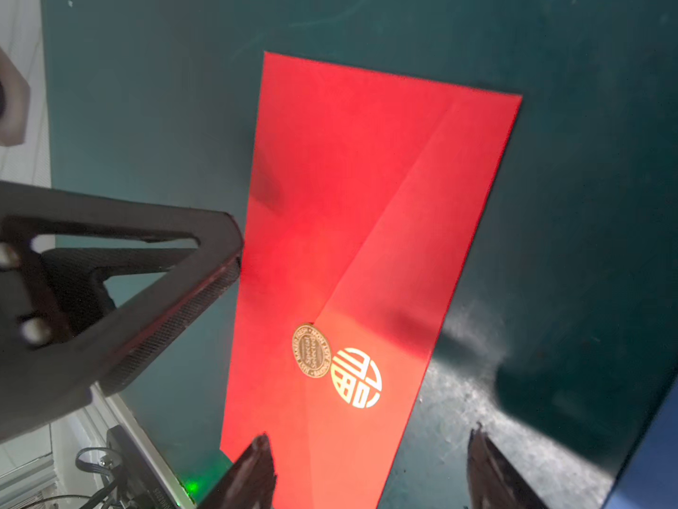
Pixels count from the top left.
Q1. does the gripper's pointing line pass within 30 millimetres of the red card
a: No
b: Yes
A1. a

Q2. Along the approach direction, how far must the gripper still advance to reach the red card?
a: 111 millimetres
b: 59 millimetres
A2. b

